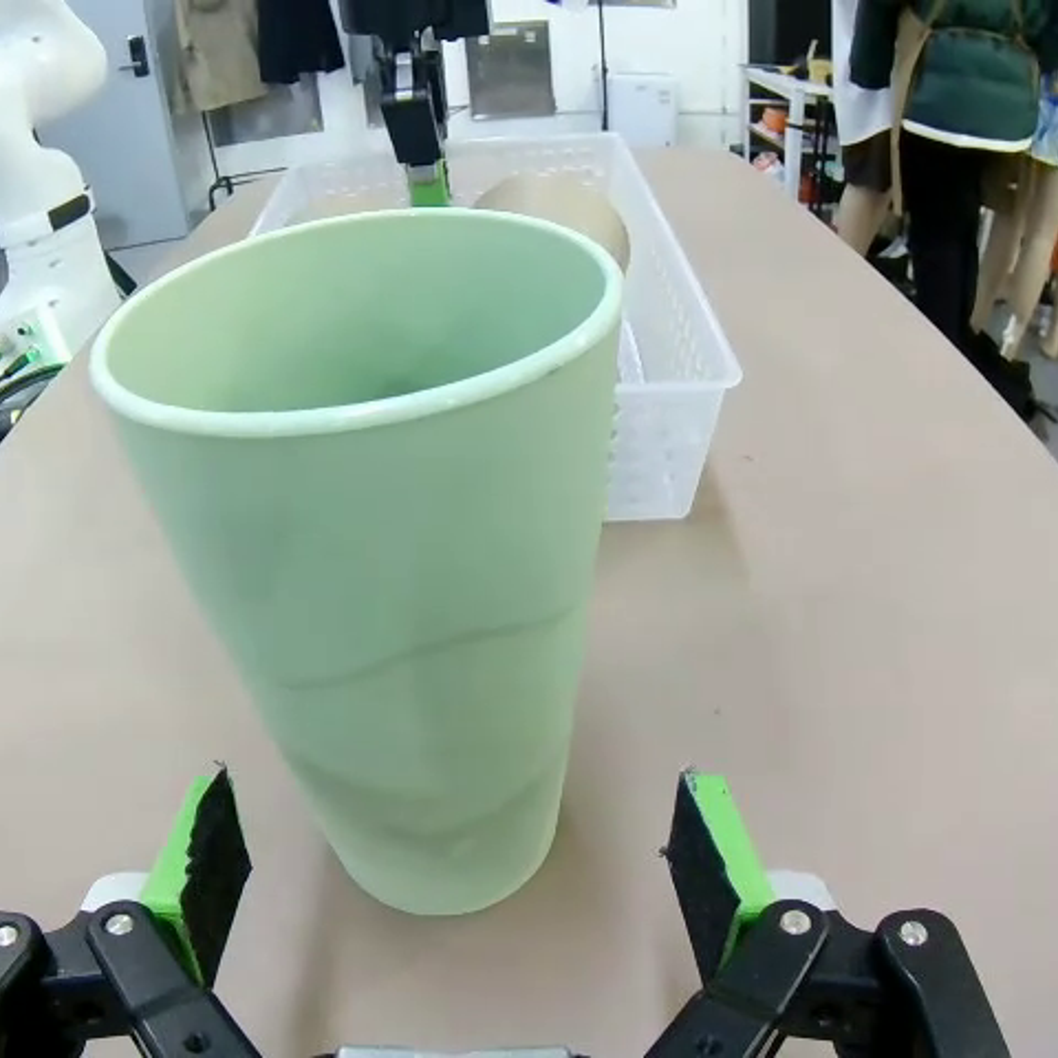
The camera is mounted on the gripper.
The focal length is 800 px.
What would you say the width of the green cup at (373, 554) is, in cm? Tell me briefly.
Side to side, the width of the green cup at (373, 554) is about 6.7cm.
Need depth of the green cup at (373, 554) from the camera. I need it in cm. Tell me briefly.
The green cup at (373, 554) sits 10.4cm from the camera.
